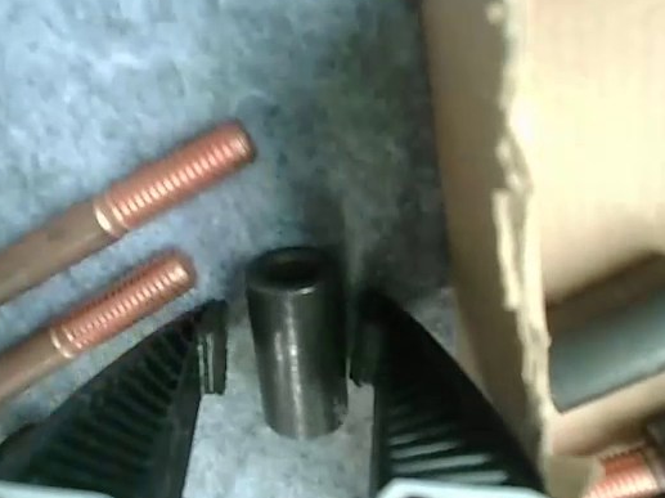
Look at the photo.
Is the dark grey metal sleeve @ column 295, row 285 more than 3.2 centimetres in width? no
how long is the dark grey metal sleeve @ column 295, row 285 3.6 centimetres
How far does the dark grey metal sleeve @ column 295, row 285 lie from the point of view of this shot? 10.0 centimetres
